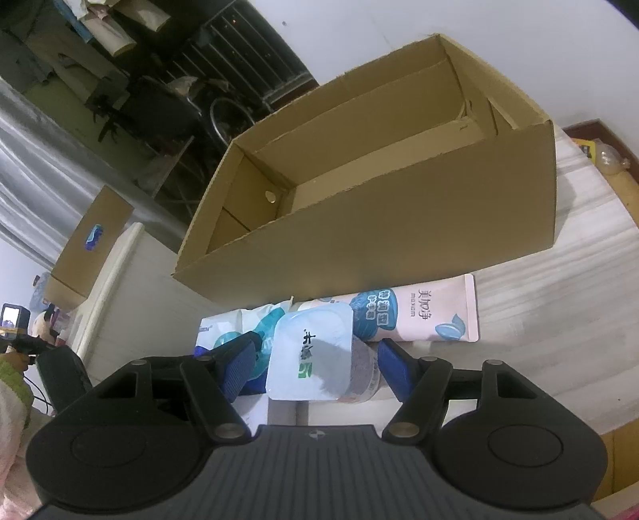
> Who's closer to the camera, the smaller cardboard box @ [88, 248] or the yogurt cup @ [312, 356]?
yogurt cup
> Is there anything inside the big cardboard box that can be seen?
No, it looks empty.
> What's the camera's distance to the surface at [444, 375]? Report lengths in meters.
0.079
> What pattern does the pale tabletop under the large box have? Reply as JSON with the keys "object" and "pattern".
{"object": "tabletop", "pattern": "wood grain"}
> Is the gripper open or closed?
Open.
